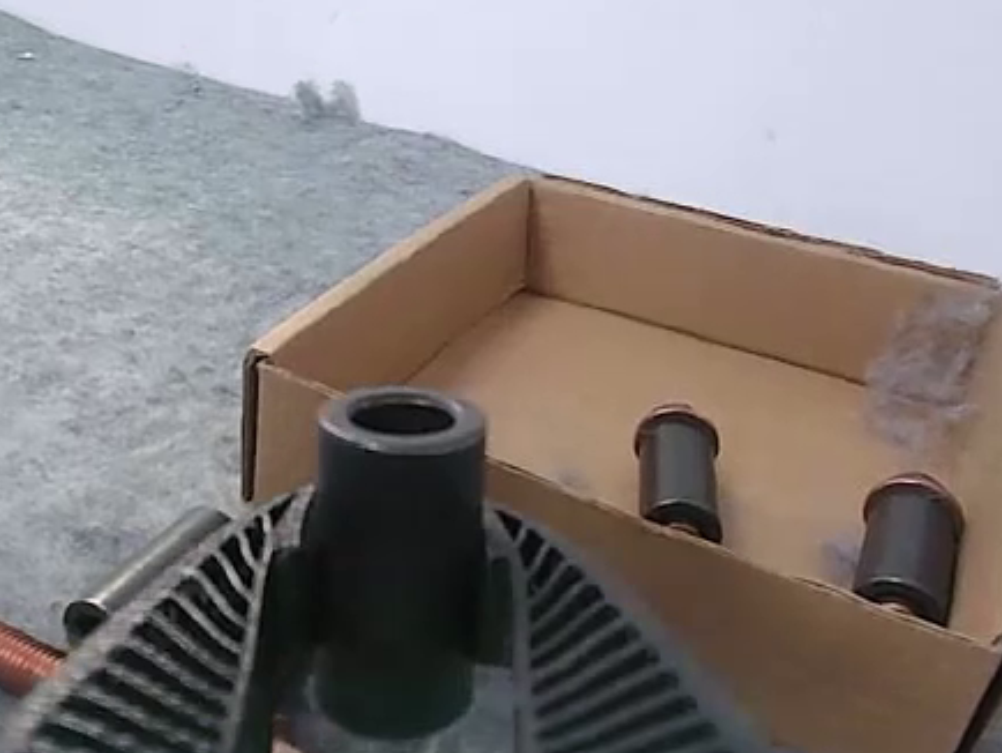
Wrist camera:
Now determine: the loose bolt at pixel 3,652 or the black sleeve at pixel 398,587, which is farther from the camera?
the loose bolt

